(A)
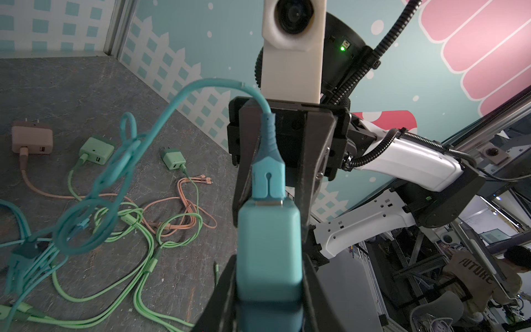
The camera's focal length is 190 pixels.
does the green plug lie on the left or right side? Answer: left
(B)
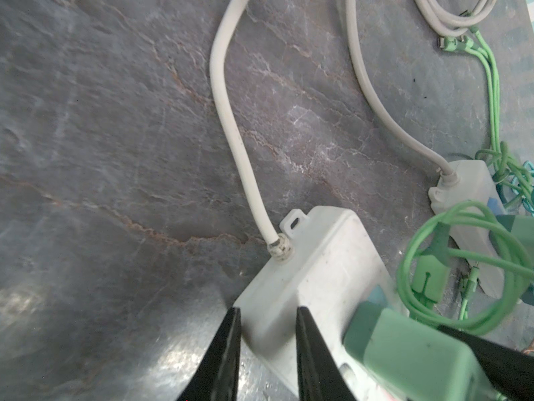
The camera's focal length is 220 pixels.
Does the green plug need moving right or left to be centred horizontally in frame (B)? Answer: left
